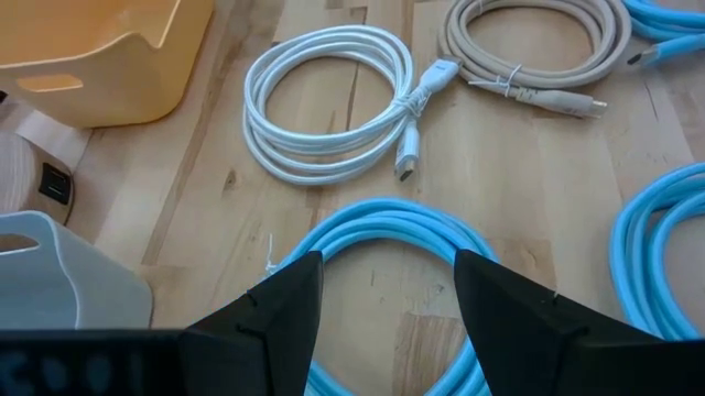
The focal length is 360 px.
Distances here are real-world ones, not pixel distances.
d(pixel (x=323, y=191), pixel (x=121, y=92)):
174 mm
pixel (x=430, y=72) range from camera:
263 mm
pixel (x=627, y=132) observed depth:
237 mm
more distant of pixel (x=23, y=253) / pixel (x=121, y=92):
pixel (x=121, y=92)
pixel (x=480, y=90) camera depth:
271 mm
